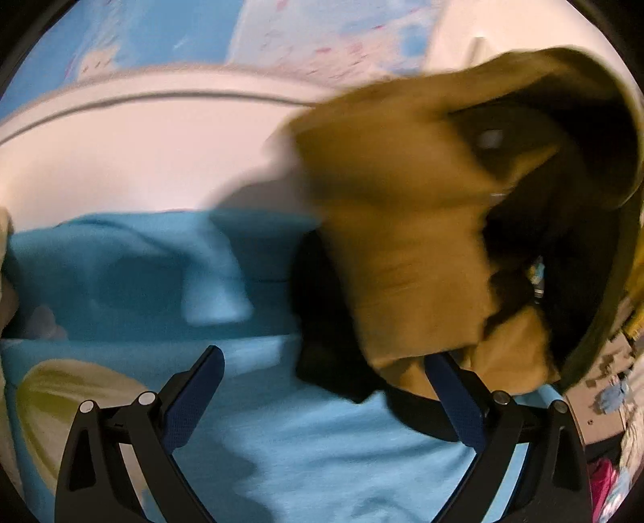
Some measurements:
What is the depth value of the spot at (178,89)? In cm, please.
13.0 cm
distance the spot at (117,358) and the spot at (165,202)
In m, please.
0.143 m
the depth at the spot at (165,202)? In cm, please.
19.0 cm
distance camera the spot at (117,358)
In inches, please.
5.0 in
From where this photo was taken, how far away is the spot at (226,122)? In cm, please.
16.5 cm
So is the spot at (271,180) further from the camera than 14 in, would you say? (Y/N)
N
